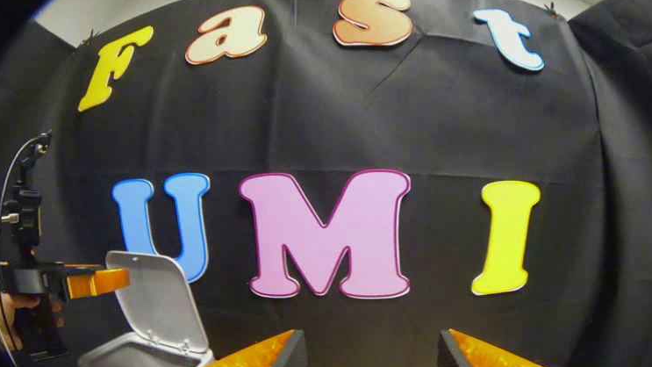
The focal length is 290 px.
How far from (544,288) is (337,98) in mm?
747

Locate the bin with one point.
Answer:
(137, 358)

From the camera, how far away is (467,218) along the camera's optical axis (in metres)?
0.546

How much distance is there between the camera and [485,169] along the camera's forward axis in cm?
55.0

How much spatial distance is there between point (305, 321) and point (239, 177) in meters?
0.397

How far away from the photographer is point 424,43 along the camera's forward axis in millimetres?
587

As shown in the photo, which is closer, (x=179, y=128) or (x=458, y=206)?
(x=458, y=206)

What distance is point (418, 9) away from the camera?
0.601m

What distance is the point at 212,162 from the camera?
60.3cm

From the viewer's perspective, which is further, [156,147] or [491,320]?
[156,147]

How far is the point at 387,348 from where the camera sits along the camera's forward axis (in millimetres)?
548

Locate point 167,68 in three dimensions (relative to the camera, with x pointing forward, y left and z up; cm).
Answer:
(61.4, 44.2, 36.5)

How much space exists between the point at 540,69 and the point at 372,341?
95.3 centimetres

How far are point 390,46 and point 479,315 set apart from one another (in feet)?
2.540

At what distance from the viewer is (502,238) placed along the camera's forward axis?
1.755 ft

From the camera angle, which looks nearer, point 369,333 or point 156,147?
point 369,333

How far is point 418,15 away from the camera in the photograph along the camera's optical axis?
598mm

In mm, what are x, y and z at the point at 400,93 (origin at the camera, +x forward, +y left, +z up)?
(579, -158, 231)
